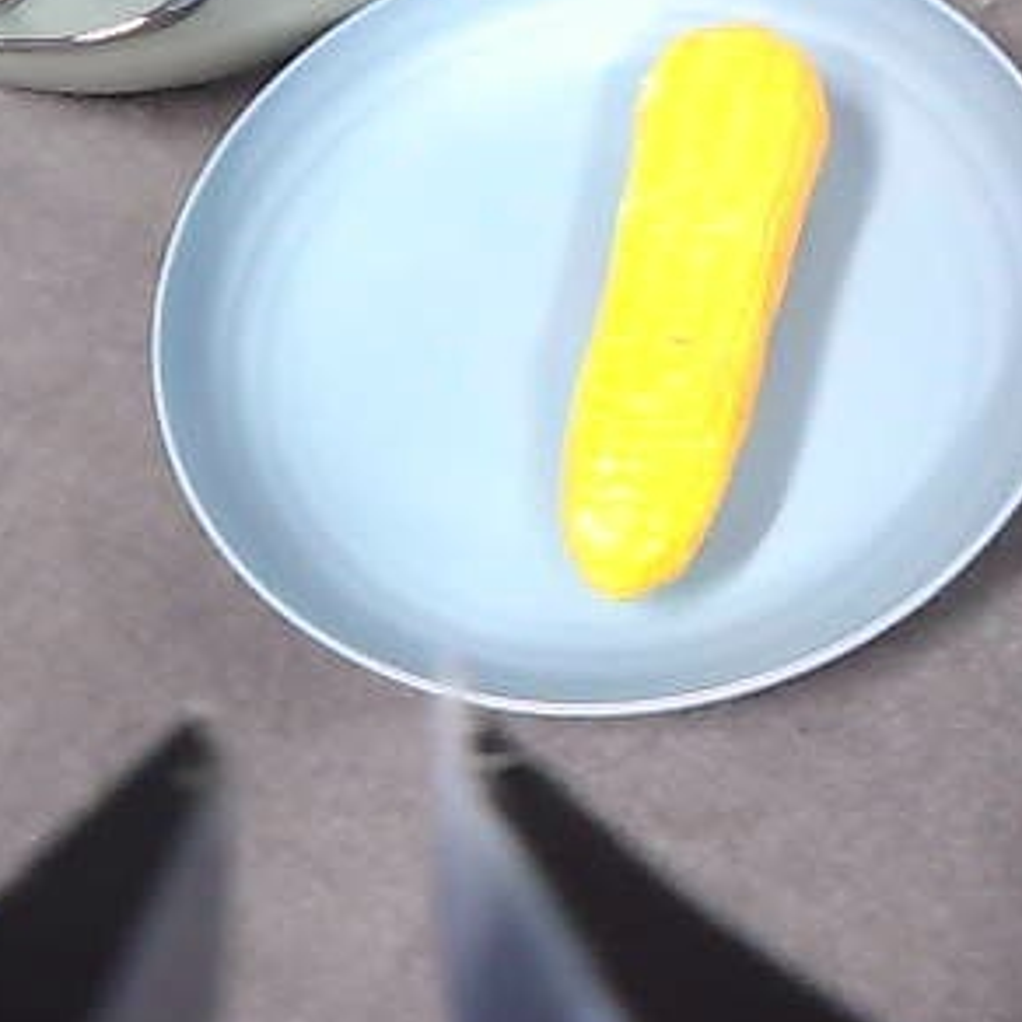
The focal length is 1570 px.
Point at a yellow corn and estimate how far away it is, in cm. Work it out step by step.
Position in the image: (726, 148)
Edge pixels: (603, 293), (767, 330)
Size in the image = sqrt((767 - 603)^2 + (330 - 293)^2) = 168 px
True size: about 3.3 cm
Distance = focal length * true size / size in the image = 1570 * 3.3 / 168 = 30.8 cm
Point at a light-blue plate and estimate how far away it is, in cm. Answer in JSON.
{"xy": [386, 257], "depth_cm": 38.2}
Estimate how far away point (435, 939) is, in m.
0.308
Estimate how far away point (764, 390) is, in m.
0.340
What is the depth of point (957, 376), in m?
0.330
